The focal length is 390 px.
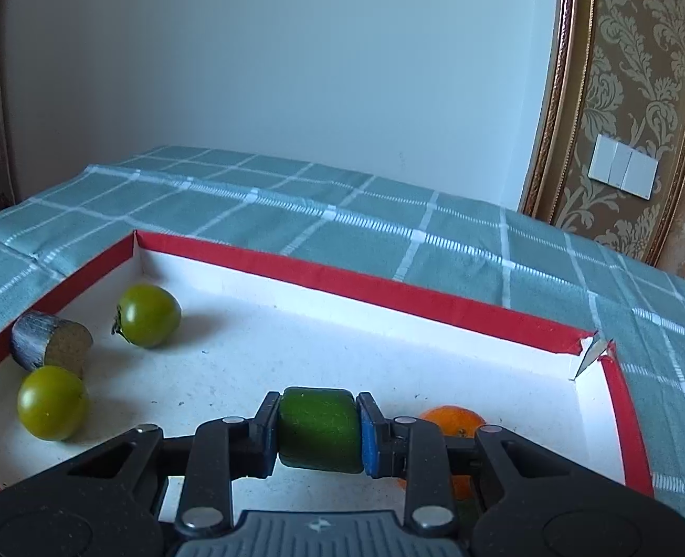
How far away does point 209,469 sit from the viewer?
0.221 feet

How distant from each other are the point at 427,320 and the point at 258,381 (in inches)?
4.03

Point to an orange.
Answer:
(450, 420)

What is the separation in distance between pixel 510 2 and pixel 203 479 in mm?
824

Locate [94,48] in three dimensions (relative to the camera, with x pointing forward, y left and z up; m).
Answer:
(0.634, 0.537, 0.531)

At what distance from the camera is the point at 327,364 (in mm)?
207

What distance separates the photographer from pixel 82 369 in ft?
0.567

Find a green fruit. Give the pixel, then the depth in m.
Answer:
[320, 431], 0.115 m

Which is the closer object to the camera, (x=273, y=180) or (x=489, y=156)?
(x=273, y=180)

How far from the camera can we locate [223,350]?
0.206 m

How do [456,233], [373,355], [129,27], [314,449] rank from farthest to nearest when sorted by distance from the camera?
1. [129,27]
2. [456,233]
3. [373,355]
4. [314,449]

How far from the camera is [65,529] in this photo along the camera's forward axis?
1.58 inches

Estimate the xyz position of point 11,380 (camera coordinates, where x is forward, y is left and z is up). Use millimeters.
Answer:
(150, 178, -52)

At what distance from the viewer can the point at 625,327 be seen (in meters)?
0.288

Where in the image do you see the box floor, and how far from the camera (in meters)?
(269, 357), 0.206 meters

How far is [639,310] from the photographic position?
31.8 centimetres

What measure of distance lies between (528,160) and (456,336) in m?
0.579

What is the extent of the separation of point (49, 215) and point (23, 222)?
0.109 ft

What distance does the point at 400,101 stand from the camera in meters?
0.687

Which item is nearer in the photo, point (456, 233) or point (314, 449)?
point (314, 449)

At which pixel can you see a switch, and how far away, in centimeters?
(623, 165), 60.8 centimeters
